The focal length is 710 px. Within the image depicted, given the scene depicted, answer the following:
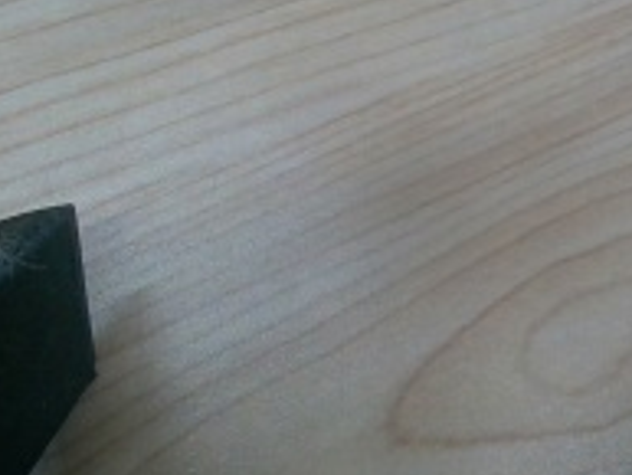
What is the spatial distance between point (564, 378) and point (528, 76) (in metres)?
0.049

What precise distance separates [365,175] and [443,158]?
12 mm

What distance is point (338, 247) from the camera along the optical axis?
0.339 feet

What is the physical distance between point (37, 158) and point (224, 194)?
0.030m

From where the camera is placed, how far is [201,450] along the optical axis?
0.308 ft

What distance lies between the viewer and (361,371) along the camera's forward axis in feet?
0.315

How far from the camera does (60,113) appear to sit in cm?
11.6

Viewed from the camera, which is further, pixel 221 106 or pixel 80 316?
pixel 221 106

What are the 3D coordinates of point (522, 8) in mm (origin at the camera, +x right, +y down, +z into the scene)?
(35, -39, 118)

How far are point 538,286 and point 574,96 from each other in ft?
0.110

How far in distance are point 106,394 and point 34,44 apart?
0.201 ft

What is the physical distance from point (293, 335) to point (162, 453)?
22 millimetres

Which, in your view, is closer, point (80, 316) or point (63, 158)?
point (80, 316)

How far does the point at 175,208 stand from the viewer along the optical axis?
0.108m

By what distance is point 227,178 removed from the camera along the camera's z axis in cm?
10.9

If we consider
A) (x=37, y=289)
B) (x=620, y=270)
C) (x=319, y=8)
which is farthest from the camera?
(x=319, y=8)

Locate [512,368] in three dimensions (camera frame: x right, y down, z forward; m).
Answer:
(0.027, 0.018, 0.095)

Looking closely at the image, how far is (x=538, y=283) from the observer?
99 mm

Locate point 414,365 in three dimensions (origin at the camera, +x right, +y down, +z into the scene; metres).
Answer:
(0.013, 0.017, 0.096)

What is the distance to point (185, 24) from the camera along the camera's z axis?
12.1 centimetres

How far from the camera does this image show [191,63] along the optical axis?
11.8 centimetres

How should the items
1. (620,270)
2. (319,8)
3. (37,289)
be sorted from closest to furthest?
(37,289)
(620,270)
(319,8)

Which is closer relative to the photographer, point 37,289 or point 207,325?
point 37,289
